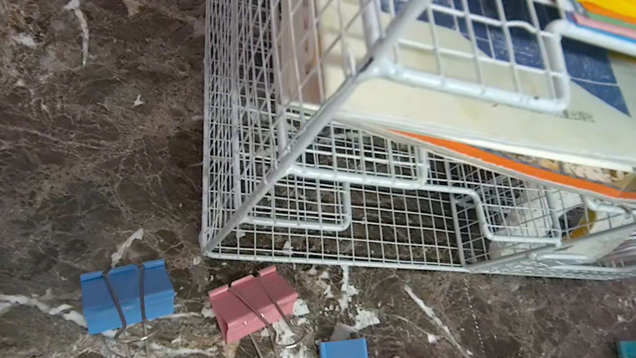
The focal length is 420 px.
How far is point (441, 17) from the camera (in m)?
0.112
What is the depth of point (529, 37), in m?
0.124
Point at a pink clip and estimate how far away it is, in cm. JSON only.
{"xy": [263, 290], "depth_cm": 27.5}
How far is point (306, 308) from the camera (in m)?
0.297
